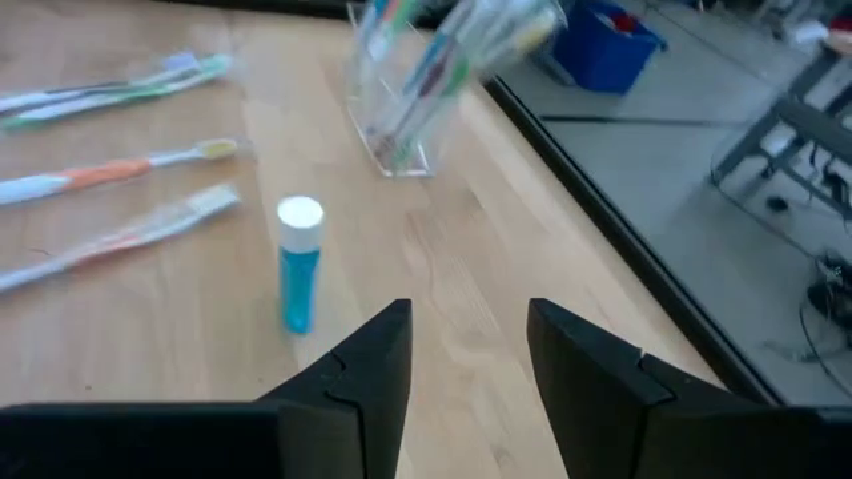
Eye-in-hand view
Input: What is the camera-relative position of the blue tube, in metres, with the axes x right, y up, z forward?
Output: (-0.068, -0.012, 0.224)
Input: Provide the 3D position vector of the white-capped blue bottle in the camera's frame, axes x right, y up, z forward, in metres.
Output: (-0.063, 0.014, 0.212)
